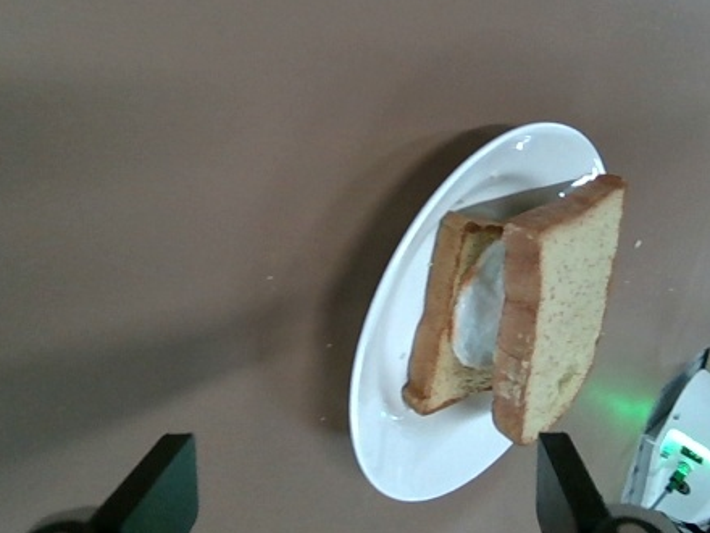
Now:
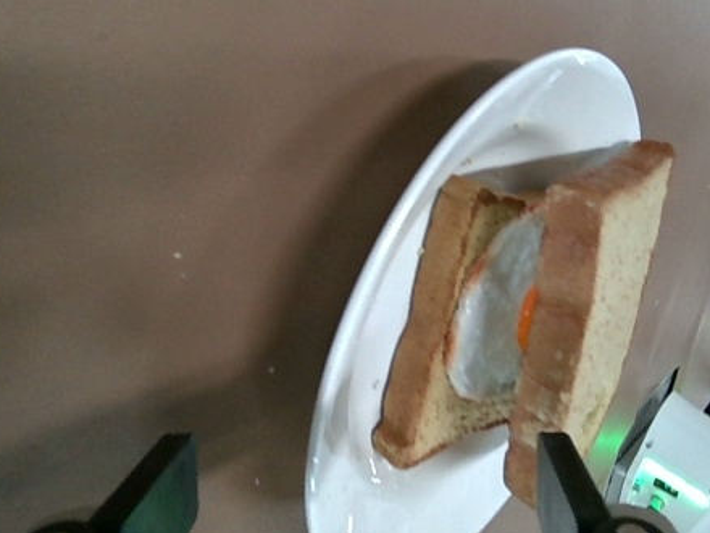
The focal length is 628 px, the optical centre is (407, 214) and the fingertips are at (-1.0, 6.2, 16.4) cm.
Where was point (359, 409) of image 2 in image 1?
[391, 372]
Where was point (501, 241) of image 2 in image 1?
[485, 256]
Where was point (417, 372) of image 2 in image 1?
[430, 348]
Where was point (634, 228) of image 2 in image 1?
[582, 245]
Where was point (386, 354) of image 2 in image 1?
[409, 335]
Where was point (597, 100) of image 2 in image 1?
[563, 151]
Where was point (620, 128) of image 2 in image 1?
[585, 165]
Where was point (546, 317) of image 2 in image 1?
[511, 310]
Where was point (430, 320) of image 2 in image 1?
[437, 312]
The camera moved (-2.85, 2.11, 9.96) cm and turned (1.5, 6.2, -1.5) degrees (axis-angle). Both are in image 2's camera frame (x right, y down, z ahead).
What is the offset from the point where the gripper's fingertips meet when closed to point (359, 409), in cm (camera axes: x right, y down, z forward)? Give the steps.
In image 1: (391, 372)
Lens distortion: small
Corrected for the turn = (391, 372) rotated by (-1.5, -6.2, 1.5) degrees = (318, 390)
Parallax in x = 318 − 359 = -41 px
Pixels from centre = 318 − 407 = -89 px
Depth = (focal length × move right − pixels from centre × move ahead) ÷ parallax = (628 × (-2.85) − (-89) × 9.96) ÷ (-41) = (-1789.8 − (-886.44)) ÷ (-41) = -903.36 ÷ (-41) = 22.0 cm
Right of the camera = (x − centre x) × depth ÷ focal length = (359 − 407) × 22.0 ÷ 628 = -1.7 cm
Down from the camera = (y − centre y) × depth ÷ focal length = (409 − 214) × 22.0 ÷ 628 = 6.8 cm
Offset = (right, down, depth) − fingertips = (-1.7, 6.8, 22.0) − (-1.0, 6.2, 16.4) = (-0.7, 0.6, 5.6) cm
Would closing now pinch that exact spot? no
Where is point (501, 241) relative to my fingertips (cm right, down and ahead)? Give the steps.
In image 1: (485, 256)
Lens distortion: small
Corrected for the turn = (485, 256) rotated by (-1.5, -6.2, 1.5) degrees = (415, 273)
Parallax in x = 415 − 501 = -86 px
Pixels from centre = 415 − 407 = 8 px
Depth = (focal length × move right − pixels from centre × move ahead) ÷ parallax = (628 × (-2.85) − 8 × 9.96) ÷ (-86) = (-1789.8 − 79.68) ÷ (-86) = -1869.48 ÷ (-86) = 21.7 cm
Right of the camera = (x − centre x) × depth ÷ focal length = (501 − 407) × 21.7 ÷ 628 = 3.2 cm
Down from the camera = (y − centre y) × depth ÷ focal length = (241 − 214) × 21.7 ÷ 628 = 0.9 cm
Offset = (right, down, depth) − fingertips = (3.2, 0.9, 21.7) − (-1.0, 6.2, 16.4) = (4.2, -5.3, 5.3) cm
Would closing now pinch that exact spot? no
